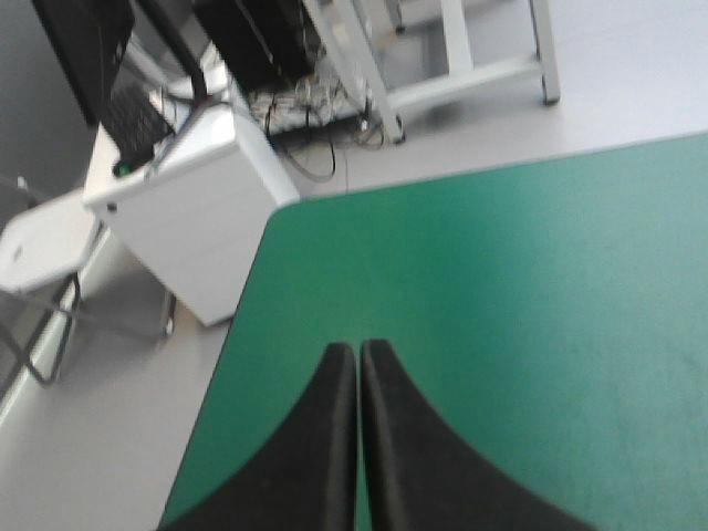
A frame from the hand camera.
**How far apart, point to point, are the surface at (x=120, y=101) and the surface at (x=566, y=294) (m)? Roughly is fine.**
1.3 metres

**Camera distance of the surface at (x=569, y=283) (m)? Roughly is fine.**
0.5 metres

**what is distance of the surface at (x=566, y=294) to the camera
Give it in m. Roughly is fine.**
0.4 metres

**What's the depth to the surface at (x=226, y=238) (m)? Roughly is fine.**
1.5 metres

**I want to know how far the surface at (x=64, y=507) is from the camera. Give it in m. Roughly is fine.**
1.6 metres

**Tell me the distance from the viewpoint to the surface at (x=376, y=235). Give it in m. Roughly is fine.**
0.6 metres

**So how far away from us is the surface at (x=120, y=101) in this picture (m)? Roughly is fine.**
1.4 metres

